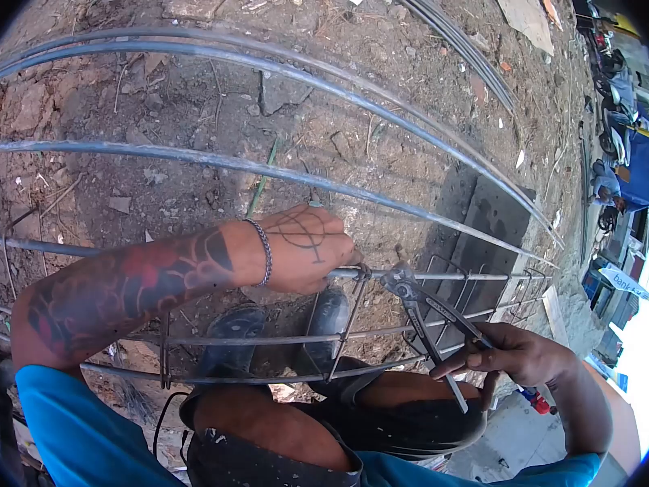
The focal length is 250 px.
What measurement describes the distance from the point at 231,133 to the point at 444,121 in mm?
493

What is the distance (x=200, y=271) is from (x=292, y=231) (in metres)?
0.079

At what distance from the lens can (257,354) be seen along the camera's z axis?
0.522 metres

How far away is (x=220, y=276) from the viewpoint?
15.1cm

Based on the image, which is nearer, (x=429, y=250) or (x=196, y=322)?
(x=196, y=322)

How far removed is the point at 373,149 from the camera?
0.454m

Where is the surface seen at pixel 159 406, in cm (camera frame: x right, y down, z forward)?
(-44.7, 43.7, 45.2)

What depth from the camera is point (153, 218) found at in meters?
0.333

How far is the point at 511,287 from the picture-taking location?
530 millimetres

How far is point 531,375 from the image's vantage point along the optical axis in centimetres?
14.2

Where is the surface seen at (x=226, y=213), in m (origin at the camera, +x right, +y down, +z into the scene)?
(-0.162, -0.050, 0.393)

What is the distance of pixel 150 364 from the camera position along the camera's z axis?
0.417 metres

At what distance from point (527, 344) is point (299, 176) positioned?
0.847ft

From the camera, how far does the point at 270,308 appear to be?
19.35 inches

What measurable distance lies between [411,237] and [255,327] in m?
0.411

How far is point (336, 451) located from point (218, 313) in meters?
0.362

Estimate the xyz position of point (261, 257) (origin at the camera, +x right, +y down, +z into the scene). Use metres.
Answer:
(-0.044, 0.010, 0.169)

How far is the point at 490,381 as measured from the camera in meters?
0.200

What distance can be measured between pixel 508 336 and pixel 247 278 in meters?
0.235
